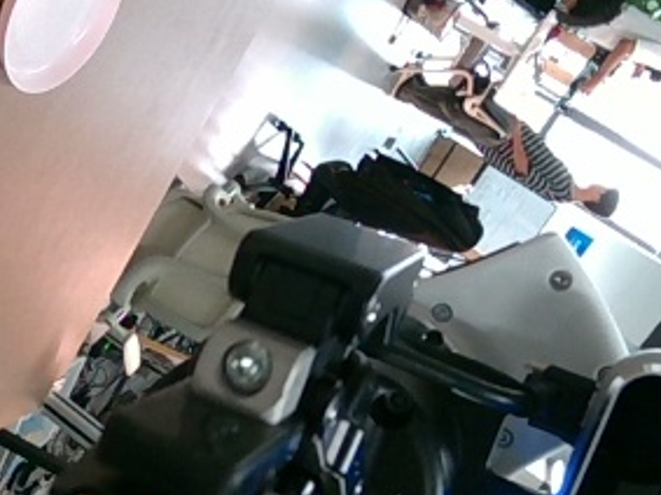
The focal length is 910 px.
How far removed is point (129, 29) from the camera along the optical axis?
3.578 ft

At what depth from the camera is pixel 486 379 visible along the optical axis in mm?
268

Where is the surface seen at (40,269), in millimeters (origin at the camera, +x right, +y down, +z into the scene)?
(-419, 31, 1265)

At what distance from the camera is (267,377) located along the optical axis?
155mm

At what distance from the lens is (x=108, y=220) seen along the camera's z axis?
139.2 cm

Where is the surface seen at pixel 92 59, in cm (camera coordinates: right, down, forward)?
(-28.1, -22.1, 104.8)

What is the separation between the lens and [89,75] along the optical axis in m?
1.069

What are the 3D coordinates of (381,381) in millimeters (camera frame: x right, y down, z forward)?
(14, 38, 260)

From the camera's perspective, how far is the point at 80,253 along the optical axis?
1359 millimetres

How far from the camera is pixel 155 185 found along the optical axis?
58.54 inches

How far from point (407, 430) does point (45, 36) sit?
2.517 feet

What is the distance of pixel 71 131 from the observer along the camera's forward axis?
1107mm

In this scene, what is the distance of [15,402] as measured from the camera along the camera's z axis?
148.1cm
